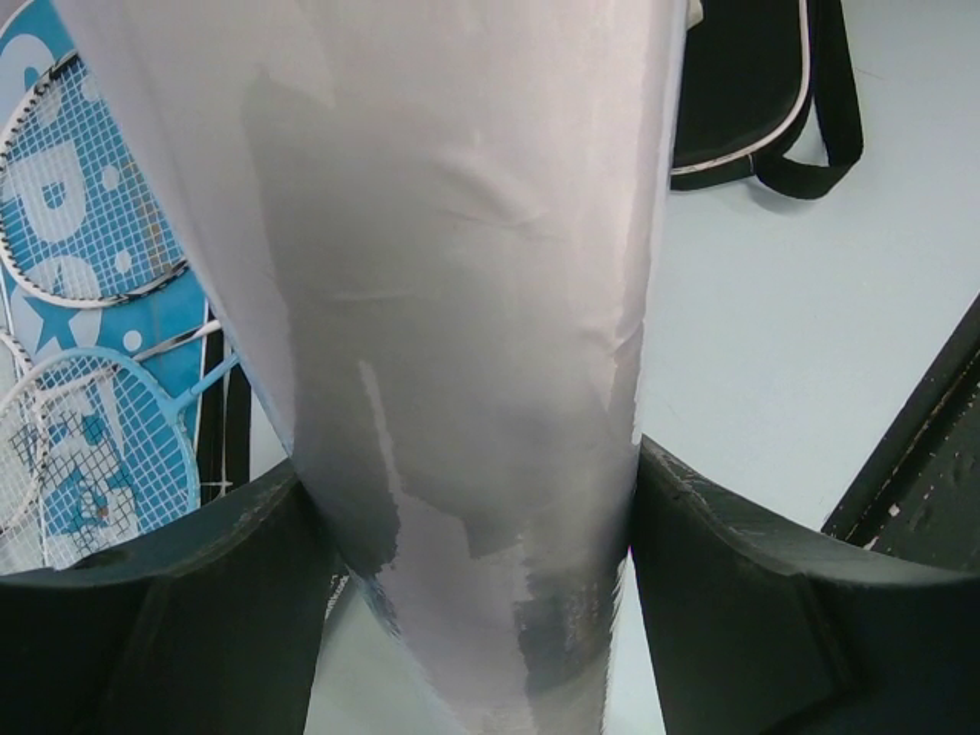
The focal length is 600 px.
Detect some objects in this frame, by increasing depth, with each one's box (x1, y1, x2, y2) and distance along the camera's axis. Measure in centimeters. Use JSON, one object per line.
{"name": "black racket bag", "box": [672, 0, 864, 199], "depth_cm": 30.6}
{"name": "blue badminton racket", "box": [0, 348, 239, 573], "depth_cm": 46.1}

